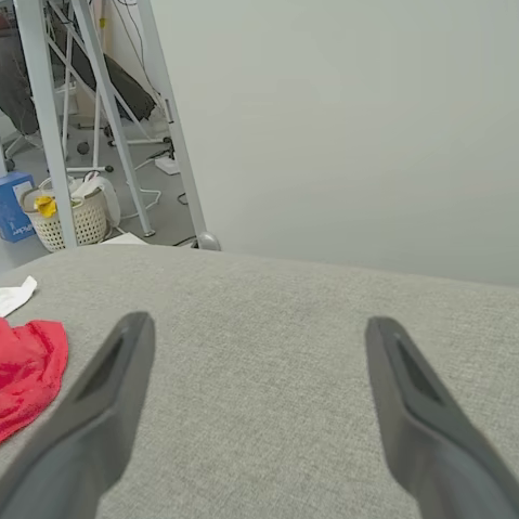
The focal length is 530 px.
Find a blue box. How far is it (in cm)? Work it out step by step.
Position in the image: (3, 192)
Edges: (4, 176), (26, 236)
Size in the image = sqrt((26 - 4)^2 + (236 - 176)^2) = 64 px
Physical size: about 18.8 cm
Depth = focal length * physical size / size in the image = 530 * 18.8 / 64 = 155.7 cm
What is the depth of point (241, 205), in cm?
73.6
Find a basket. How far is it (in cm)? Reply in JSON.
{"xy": [90, 208], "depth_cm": 143.1}
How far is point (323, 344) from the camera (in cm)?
30.9
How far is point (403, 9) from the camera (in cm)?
48.4
